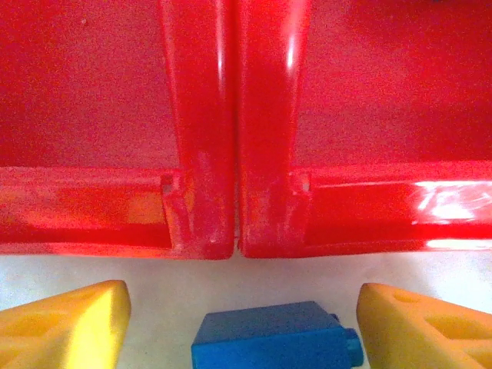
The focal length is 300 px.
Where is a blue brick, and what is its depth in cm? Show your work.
Pixel: (269, 347)
Endpoints: (196, 335), (357, 335)
Apparent size = 357 − 196 = 161 px
True size ≈ 4.3 cm
Depth = focal length × true size / apparent size = 300 × 4.3 / 161 = 8.0 cm
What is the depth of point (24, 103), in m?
0.115
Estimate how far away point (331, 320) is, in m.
0.082
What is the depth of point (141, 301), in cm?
10.5
